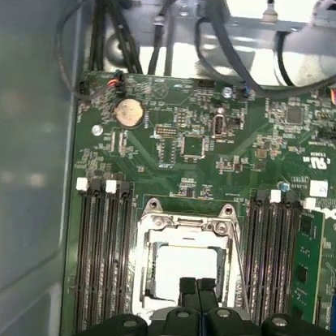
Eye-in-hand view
Q: How far off is the motherboard at (189, 131) from whoever took this picture in mm? Use a full sentence.
A: Judging by eye, the motherboard at (189, 131) is 241 mm from the camera.
Q: What's the distance from my viewpoint to the cpu cover at (184, 227) in mm? Use a full sentence.
A: The distance from the camera to the cpu cover at (184, 227) is 235 mm.
Q: I need the actual distance from point (315, 99) to the motherboard at (189, 131), not the on-screen one. (in mm) Use a full sentence.
A: distance from point (315, 99) to the motherboard at (189, 131) is roughly 98 mm
Q: Point (255, 19) or point (315, 99), farther from camera? Use a full sentence.
A: Ranking point (255, 19) and point (315, 99) by depth, the farther comes out as point (315, 99).
Q: In this image, is point (202, 18) over 100 mm away from the camera? Reply YES or NO.
A: YES
Q: distance camera point (312, 257)
(in mm) Use a full sentence.
A: Point (312, 257) has a depth from the camera of 209 mm.
Q: Point (146, 123) is less than 450 mm from camera, true? Reply YES or NO.
A: YES
Q: Estimate depth: point (209, 103). (in mm) Use a full sentence.
A: Along the camera's viewing axis, point (209, 103) is 240 mm out.
